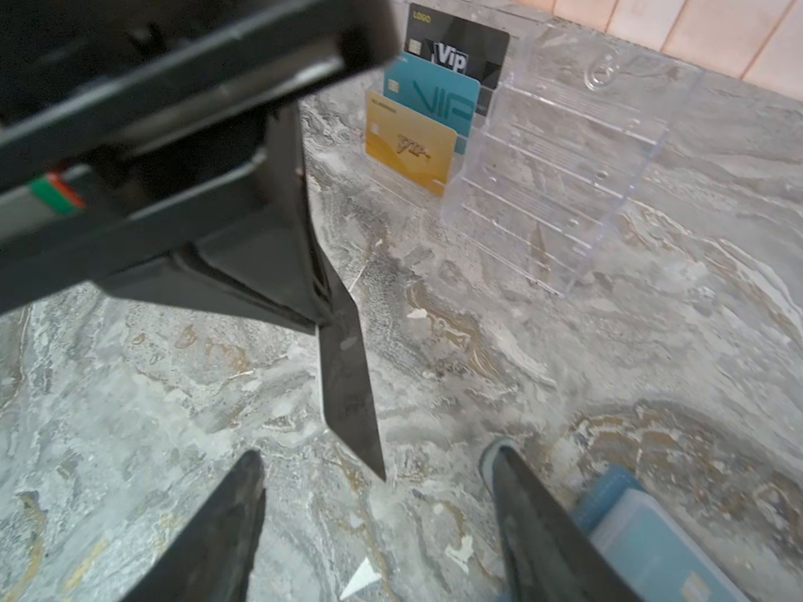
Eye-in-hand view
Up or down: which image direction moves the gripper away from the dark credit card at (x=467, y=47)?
Down
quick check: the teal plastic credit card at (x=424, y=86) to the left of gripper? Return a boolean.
False
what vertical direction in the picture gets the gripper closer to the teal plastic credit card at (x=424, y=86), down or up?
Up
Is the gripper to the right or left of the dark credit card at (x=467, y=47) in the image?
Left
